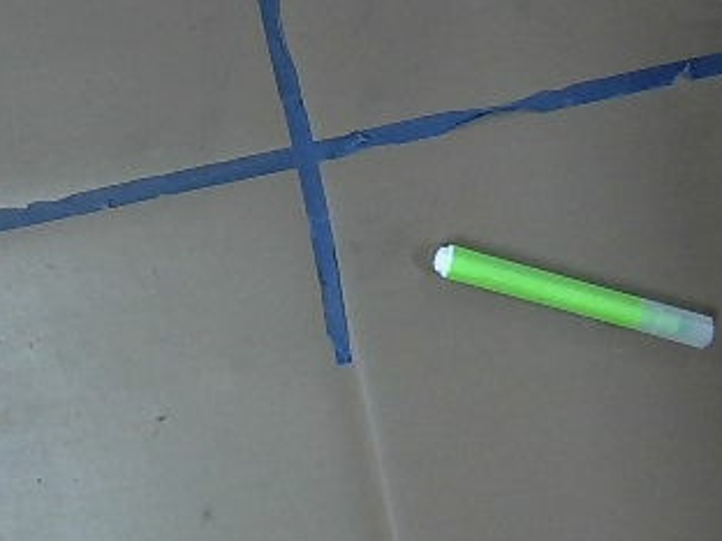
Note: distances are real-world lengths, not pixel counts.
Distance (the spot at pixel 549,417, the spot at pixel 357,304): 10.8 cm
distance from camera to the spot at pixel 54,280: 50.3 cm
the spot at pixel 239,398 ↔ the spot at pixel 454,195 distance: 14.2 cm
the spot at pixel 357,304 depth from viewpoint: 51.0 cm
